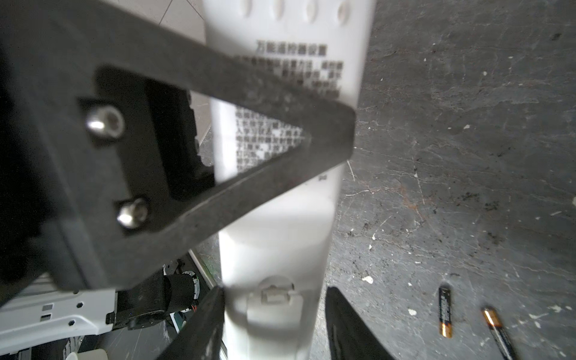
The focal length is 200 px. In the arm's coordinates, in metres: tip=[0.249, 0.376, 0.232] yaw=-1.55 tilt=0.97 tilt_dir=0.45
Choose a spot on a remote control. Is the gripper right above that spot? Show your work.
Remote control: pixel (274, 218)
Going straight down, the gripper lands at: (273, 295)
Offset right in the picture ≈ 0.017 m
Offset up in the picture ≈ 0.028 m
Picture right, in the arm's axes = (cos(yaw), sin(yaw)) = (cos(-1.55), sin(-1.55)) = (0.021, -1.000)
Picture up, in the arm's axes = (-sin(yaw), cos(yaw)) = (1.000, 0.021)
Move = offset right × picture right + offset up × picture up = 0.017 × (0.021, -1.000) + 0.028 × (1.000, 0.021) = (0.028, -0.016) m
Target = tip + move = (0.249, 0.376) + (0.028, -0.016) = (0.277, 0.360) m
Distance to move = √(0.028² + (-0.016)²) = 0.032 m
Lined up (within 0.02 m)? 0.032 ≥ 0.02, so no
